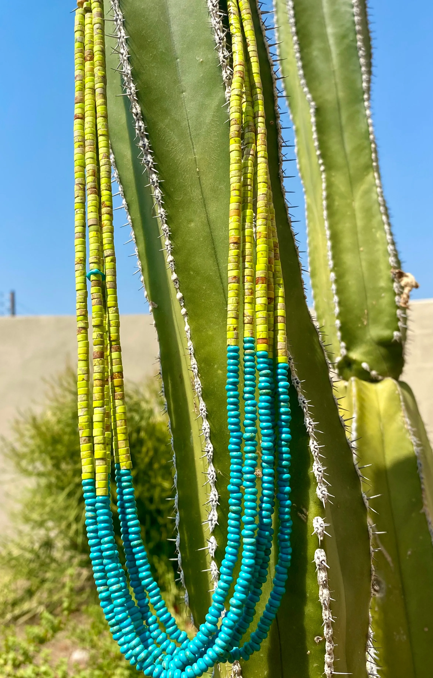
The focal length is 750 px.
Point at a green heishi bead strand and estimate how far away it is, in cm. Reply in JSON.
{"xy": [81, 263], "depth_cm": 34.0}
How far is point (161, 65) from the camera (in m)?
0.363
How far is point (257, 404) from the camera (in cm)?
33.0
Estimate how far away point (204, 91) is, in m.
0.359
